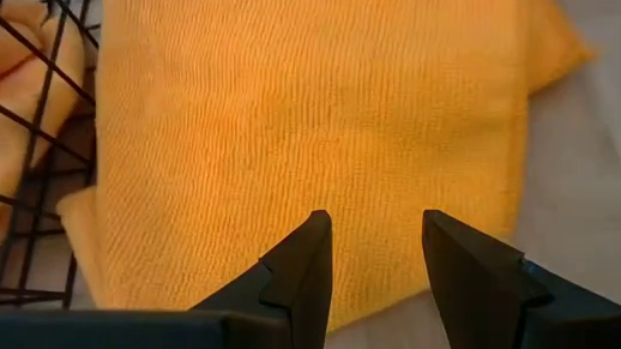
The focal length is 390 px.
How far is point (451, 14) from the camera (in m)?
0.134
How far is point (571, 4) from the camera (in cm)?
15.9
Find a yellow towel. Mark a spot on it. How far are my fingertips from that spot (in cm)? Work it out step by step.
Where the fingertips would meet: at (374, 234), depth ≈ 11.0 cm
Yellow towel: at (315, 67), depth ≈ 13.9 cm
Forward = object depth − fingertip depth = 13.9 − 11.0 = 2.9 cm
Right of the fingertips ≈ -1.8 cm
Down from the fingertips ≈ -5.4 cm
Straight-line distance = √(forward² + right² + down²) = √(2.9² + (-1.8)² + (-5.4)²) = 6.4 cm
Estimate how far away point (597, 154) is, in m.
0.137
